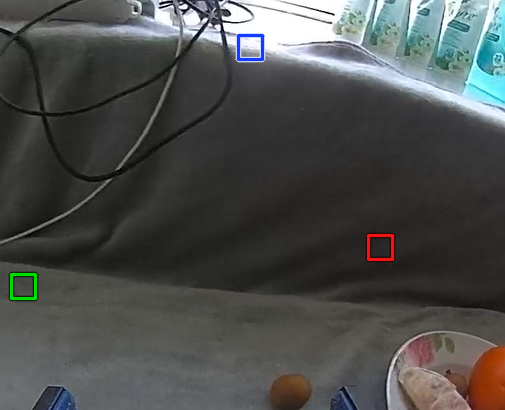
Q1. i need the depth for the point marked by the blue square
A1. 339 millimetres

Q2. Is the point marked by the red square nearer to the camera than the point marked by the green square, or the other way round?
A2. the point marked by the green square

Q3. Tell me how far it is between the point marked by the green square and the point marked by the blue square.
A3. 259 millimetres

